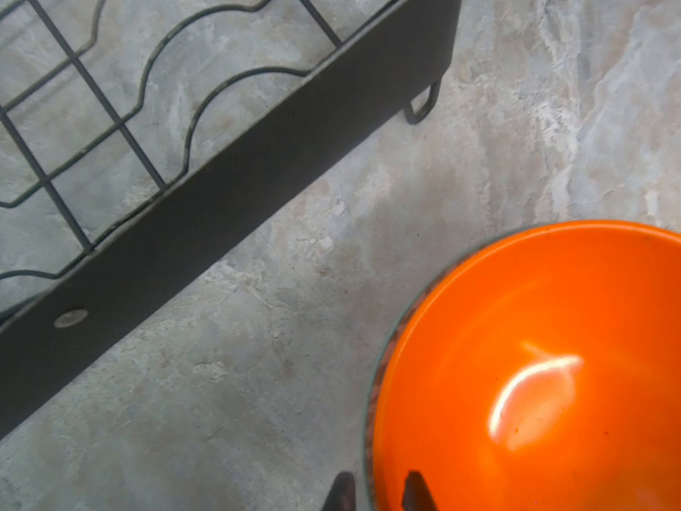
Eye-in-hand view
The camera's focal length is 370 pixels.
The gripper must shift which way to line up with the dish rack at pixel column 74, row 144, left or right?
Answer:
left
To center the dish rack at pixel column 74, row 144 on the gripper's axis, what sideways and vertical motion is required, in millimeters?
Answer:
left by 142 mm and up by 63 mm
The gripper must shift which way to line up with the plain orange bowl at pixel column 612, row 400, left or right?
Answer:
right
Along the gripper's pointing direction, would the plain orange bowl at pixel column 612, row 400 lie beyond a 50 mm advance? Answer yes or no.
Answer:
no
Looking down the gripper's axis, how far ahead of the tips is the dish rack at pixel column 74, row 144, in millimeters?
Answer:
around 124 mm
